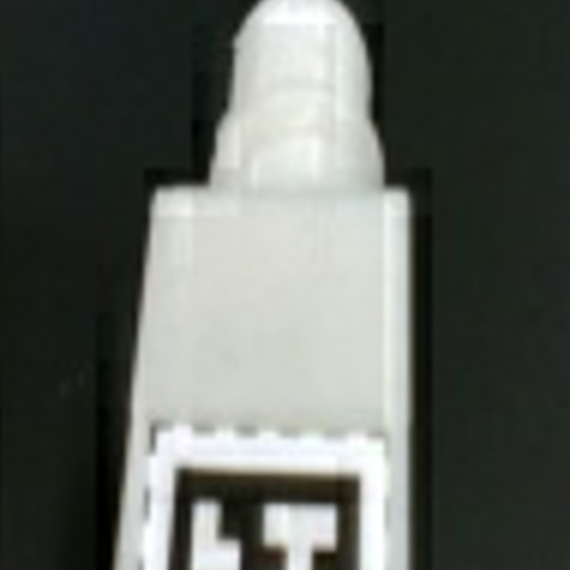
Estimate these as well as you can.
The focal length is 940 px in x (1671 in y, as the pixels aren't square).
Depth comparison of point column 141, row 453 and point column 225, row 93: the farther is point column 225, row 93.
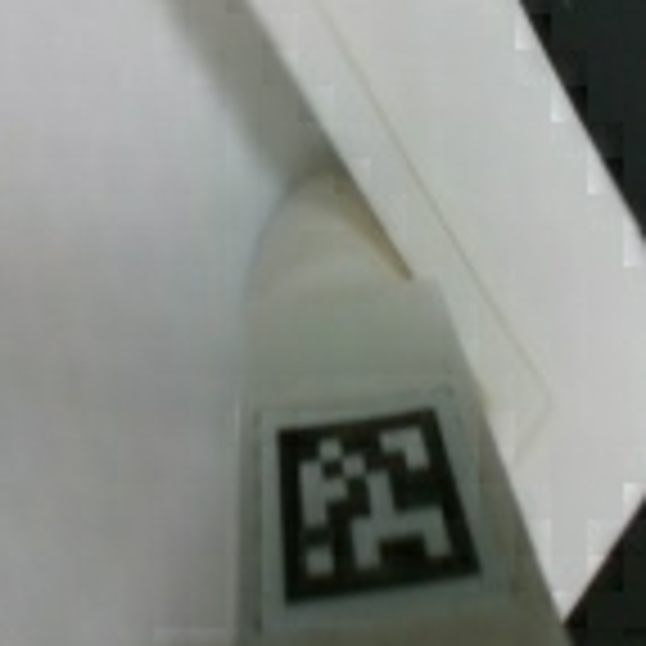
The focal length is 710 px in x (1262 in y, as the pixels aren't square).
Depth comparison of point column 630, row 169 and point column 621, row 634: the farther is point column 621, row 634.
